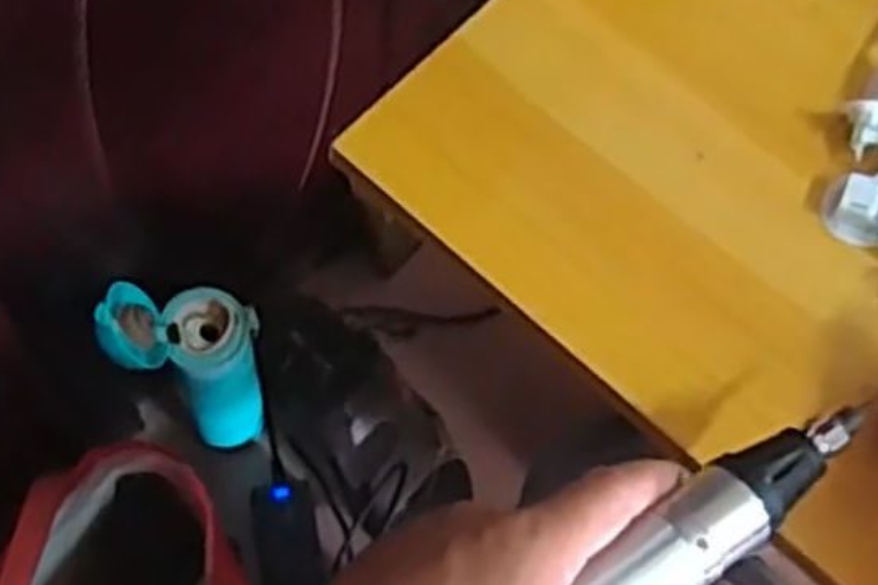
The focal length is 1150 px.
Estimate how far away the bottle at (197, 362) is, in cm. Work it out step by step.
Edge pixels: (106, 290), (265, 431)
Real span ≈ 16.1 cm
Span in the image = √((265 − 106)² + (431 − 290)²) = 213 px
Distance from the camera = focal length × real span / span in the image = 1150 × 16.1 / 213 = 86.9 cm
